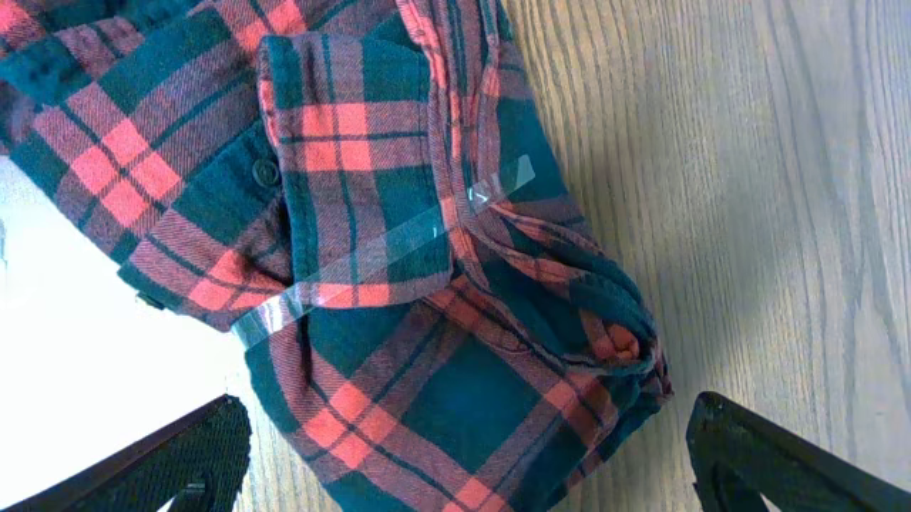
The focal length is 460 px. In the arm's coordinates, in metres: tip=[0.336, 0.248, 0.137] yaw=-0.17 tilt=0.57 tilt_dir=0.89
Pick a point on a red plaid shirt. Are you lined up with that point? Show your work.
Red plaid shirt: pixel (400, 242)
Spot straight below the gripper: (385, 347)
Error right in the picture ≈ 0.006 m
Error up in the picture ≈ 0.043 m
Picture right, in the arm's axes = (cos(yaw), sin(yaw)) = (cos(-0.17), sin(-0.17)) = (0.986, -0.169)
Picture up, in the arm's axes = (-sin(yaw), cos(yaw)) = (0.169, 0.986)
Move = error right × picture right + error up × picture up = 0.006 × (0.986, -0.169) + 0.043 × (0.169, 0.986) = (0.013, 0.041) m
New position = tip + move = (0.336, 0.248) + (0.013, 0.041) = (0.349, 0.289) m
Length of the move = √(0.013² + 0.041²) = 0.043 m
Lined up (within 0.02 m)? 0.043 ≥ 0.02, so no
